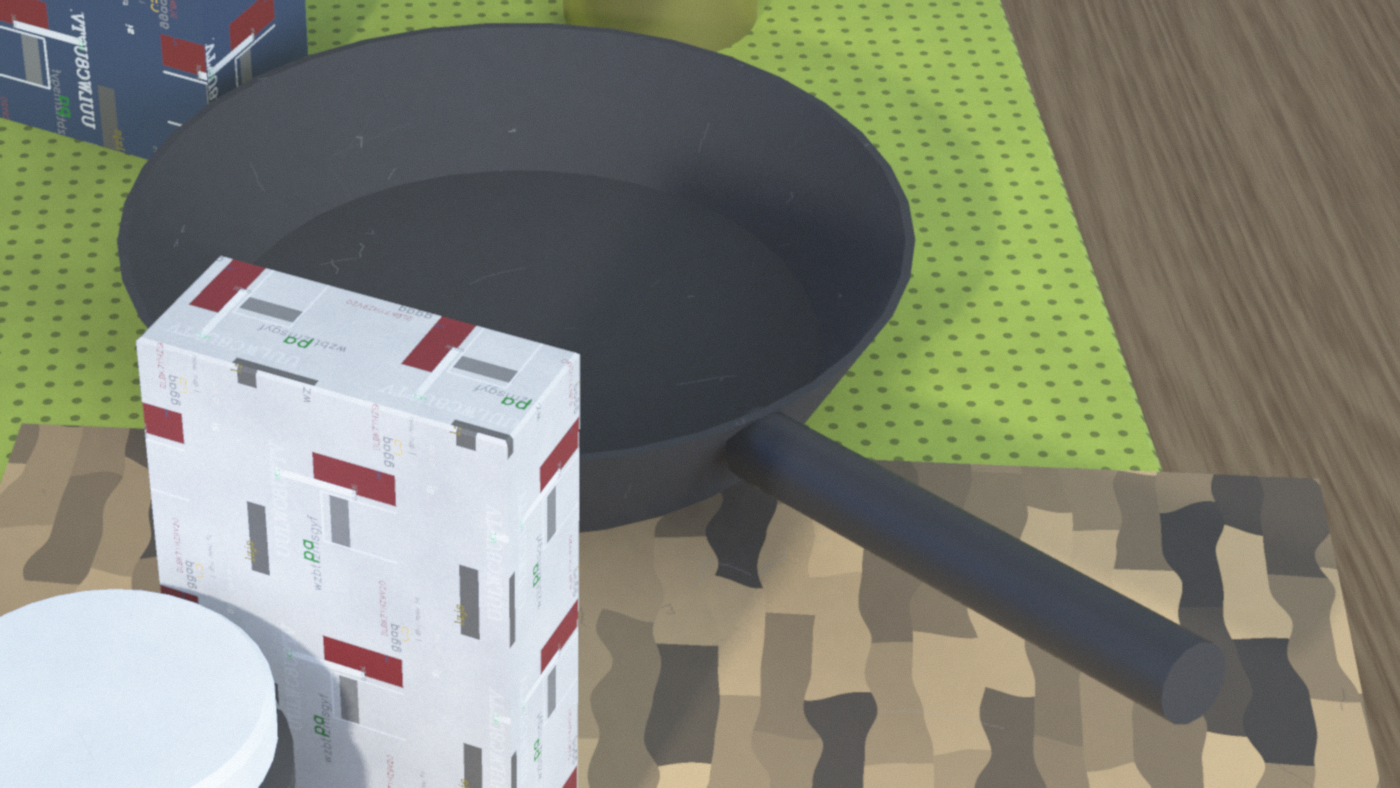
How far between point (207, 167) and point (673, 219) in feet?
0.498

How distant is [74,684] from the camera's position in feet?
2.291

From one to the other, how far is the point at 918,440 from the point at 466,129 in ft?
0.667

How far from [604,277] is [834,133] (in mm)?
87

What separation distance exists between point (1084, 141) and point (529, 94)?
139.1 centimetres

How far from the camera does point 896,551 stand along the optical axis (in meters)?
0.828

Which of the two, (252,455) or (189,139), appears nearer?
(252,455)

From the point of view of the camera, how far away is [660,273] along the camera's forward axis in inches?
39.57

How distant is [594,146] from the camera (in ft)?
3.443

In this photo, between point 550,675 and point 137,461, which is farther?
point 137,461

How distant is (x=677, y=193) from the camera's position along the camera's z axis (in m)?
1.042

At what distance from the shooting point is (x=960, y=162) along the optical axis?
107.1 centimetres

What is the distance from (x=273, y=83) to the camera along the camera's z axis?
3.338ft

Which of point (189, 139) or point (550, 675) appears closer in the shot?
point (550, 675)

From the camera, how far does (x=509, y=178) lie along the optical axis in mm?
1047

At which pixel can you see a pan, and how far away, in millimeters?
[632, 268], 1007 millimeters

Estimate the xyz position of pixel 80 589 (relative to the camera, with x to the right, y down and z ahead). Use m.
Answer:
(-0.173, 0.055, 0.879)

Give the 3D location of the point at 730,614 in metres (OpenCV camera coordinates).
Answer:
(0.009, 0.061, 0.878)
